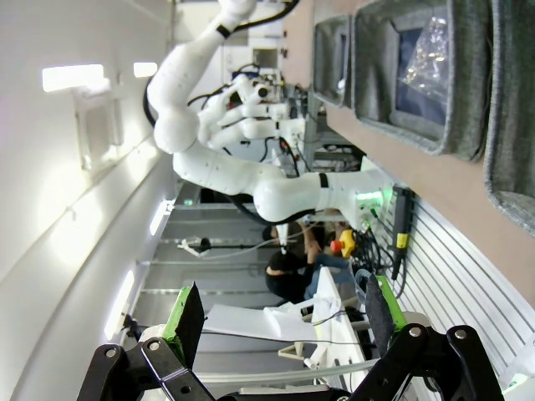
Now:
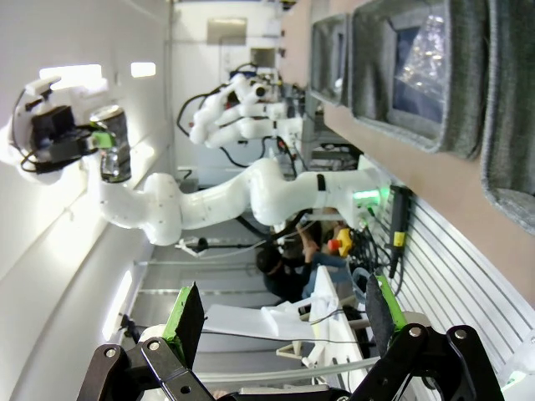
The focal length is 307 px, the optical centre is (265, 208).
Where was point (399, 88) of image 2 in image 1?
[402, 89]
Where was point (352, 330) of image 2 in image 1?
[354, 331]
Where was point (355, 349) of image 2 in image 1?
[357, 350]
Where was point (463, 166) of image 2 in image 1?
[466, 168]
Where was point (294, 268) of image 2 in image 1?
[297, 269]
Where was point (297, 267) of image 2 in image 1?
[299, 268]
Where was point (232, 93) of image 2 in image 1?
[235, 93]
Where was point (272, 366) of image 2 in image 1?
[274, 367]
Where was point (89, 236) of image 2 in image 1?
[91, 236]
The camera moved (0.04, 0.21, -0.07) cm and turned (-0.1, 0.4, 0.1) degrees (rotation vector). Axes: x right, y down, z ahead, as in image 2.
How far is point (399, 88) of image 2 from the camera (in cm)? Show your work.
Match in image 1: (402, 89)
Lens distortion: too large to triangulate
Estimated depth ≈ 48.8 cm
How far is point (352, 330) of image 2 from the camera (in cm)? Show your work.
Match in image 1: (354, 331)
Lens distortion: too large to triangulate
Estimated depth ≈ 91.5 cm
